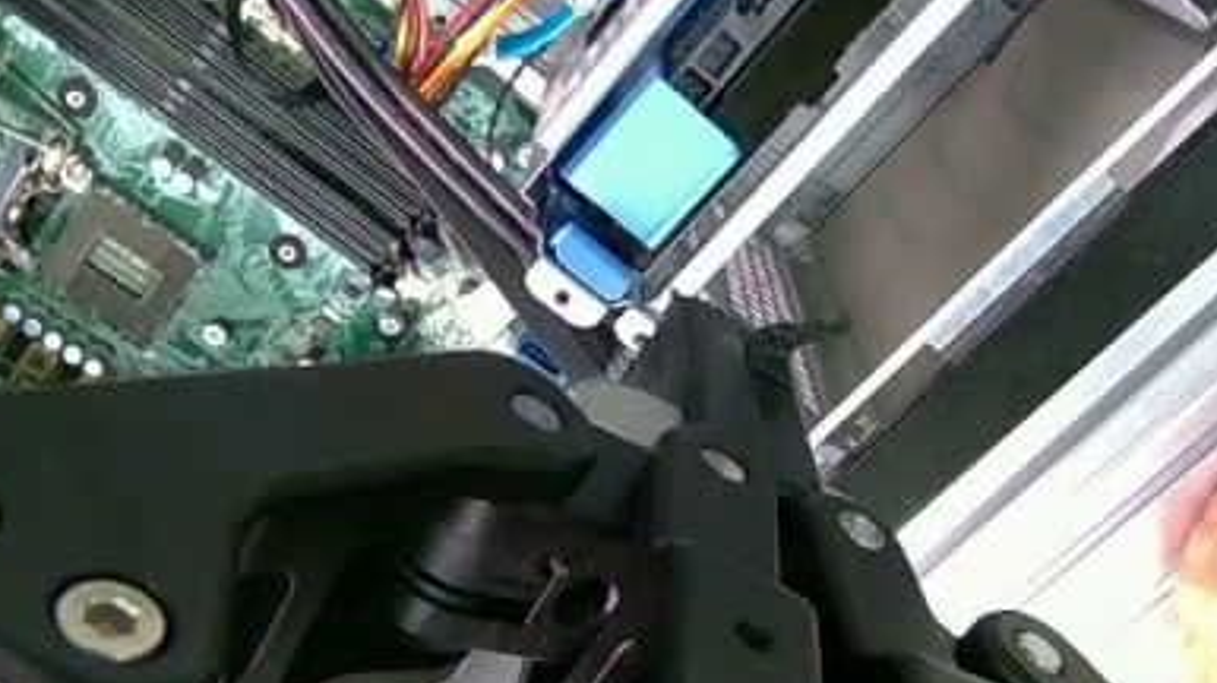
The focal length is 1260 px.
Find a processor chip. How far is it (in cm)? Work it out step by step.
Location: (112, 257)
Edge pixels: (64, 226), (179, 305)
Apparent size = √((179 - 64)² + (305 - 226)²) = 140 px
Physical size ≈ 4.1 cm
Depth = focal length · physical size / apparent size = 1260 · 4.1 / 140 = 36.9 cm
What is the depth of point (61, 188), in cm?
38.2
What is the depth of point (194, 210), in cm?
38.7
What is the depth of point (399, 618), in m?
0.113
